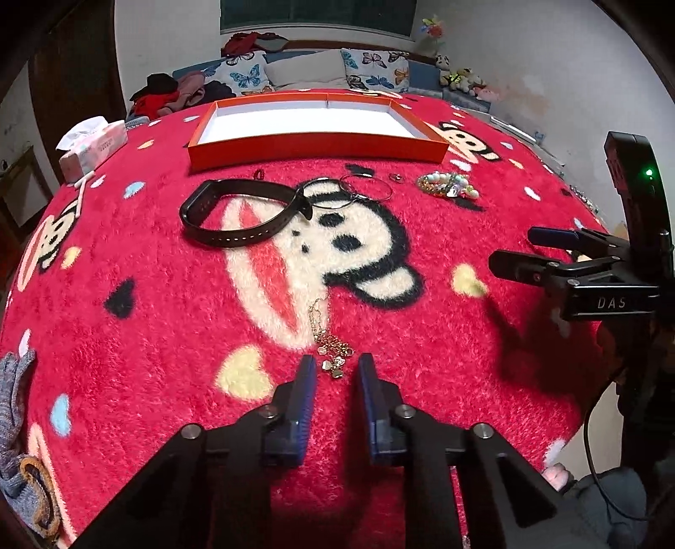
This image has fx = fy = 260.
Question: checking depth order, the orange tray at (317, 150) or the red blanket at (422, 338) nearer the camera?
Answer: the red blanket

Question: Could you estimate how far the spot at pixel (172, 228) is from the camera in millimetres?
Answer: 178 mm

Question: Give the depth of the spot at pixel (400, 378) relative to the camera. Use millimetres.
Answer: 132 mm

Question: Say how much deeper the spot at pixel (450, 118) sits than the spot at pixel (547, 392). Use millimetres.
Answer: 301 mm

